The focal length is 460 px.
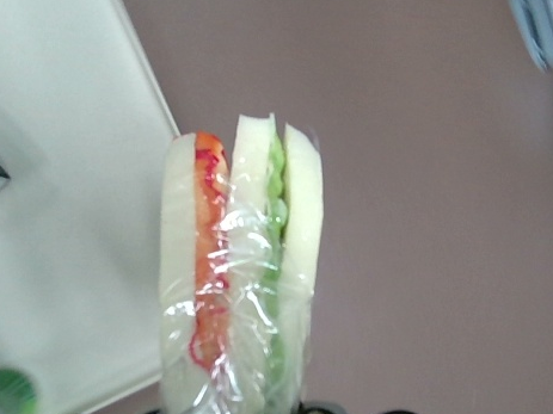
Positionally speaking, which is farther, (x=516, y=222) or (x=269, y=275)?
(x=516, y=222)

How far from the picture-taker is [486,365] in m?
0.419

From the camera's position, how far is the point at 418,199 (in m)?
0.415

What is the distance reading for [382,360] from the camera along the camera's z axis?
1.326 ft

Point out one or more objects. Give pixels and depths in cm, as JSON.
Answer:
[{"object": "sandwich", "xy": [237, 292], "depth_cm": 12.2}, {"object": "tray", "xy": [22, 78], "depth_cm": 36.6}]

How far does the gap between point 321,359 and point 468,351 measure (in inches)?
5.47

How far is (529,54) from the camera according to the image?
1.432 feet

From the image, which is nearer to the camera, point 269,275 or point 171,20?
point 269,275

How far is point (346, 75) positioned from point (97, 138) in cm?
21.8

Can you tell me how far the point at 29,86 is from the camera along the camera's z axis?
36.7cm

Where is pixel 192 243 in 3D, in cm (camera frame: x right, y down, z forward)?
(-2.3, 1.0, 12.7)

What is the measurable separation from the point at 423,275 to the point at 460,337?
0.224ft

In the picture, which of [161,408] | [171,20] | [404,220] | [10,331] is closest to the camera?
[161,408]

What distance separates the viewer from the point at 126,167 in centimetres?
37.5

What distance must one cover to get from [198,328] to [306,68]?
328 mm

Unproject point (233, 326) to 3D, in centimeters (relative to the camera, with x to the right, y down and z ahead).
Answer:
(-1.1, 3.1, 11.8)

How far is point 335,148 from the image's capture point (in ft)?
1.327

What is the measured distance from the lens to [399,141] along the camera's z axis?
414 millimetres
